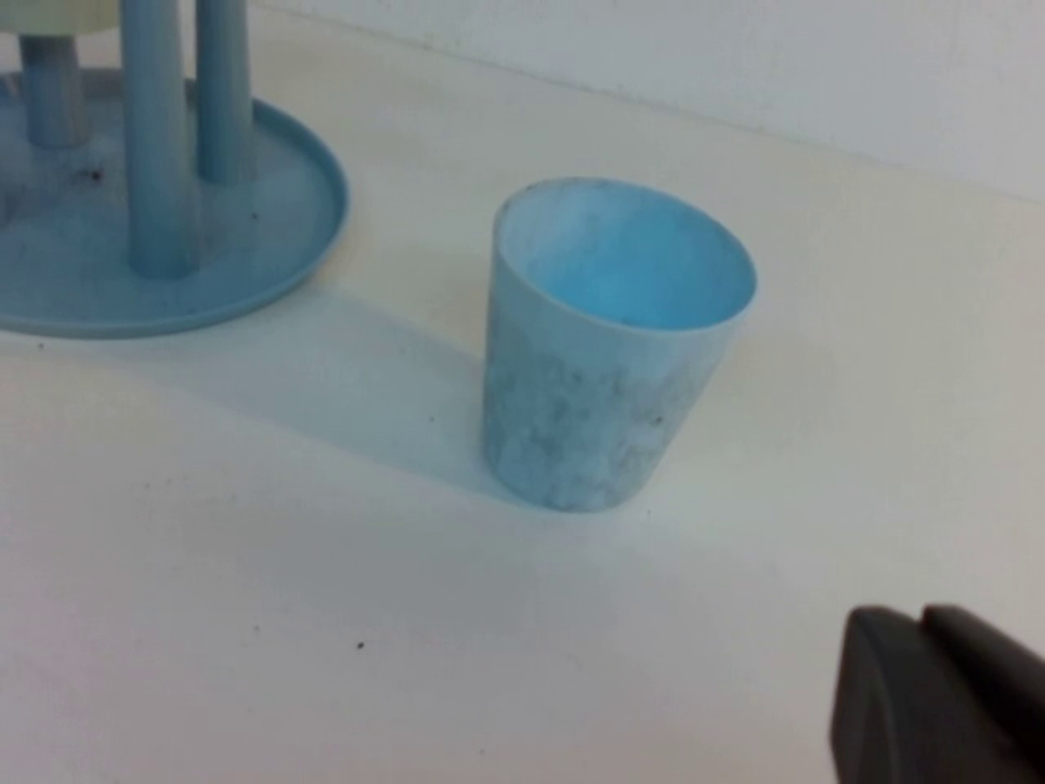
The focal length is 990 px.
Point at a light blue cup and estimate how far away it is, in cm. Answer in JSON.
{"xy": [622, 289], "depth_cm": 33.1}
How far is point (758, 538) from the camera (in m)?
0.341
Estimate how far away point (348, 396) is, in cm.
35.1
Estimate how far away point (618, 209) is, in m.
0.315
